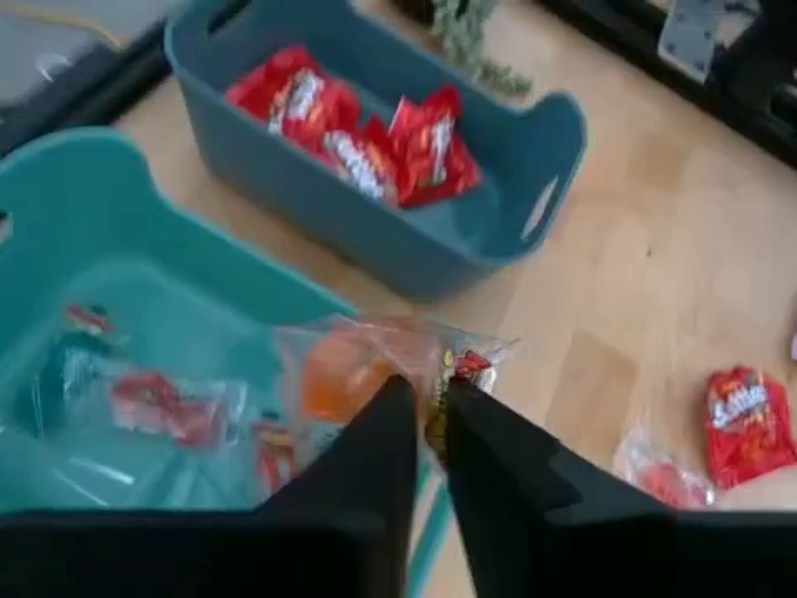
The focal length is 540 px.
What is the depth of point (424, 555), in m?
0.186
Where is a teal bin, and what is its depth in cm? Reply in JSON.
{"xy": [430, 248], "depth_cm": 24.0}
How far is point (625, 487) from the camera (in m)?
0.062
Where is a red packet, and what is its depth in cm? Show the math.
Location: (756, 447)
Endpoints: (729, 371), (760, 474)
Span in the image = √((760 − 729)² + (474 − 371)²) = 108 px
Actual span ≈ 6.5 cm
Depth = focal length × actual span / span in the image = 540 × 6.5 / 108 = 32.5 cm
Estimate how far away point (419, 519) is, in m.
0.202
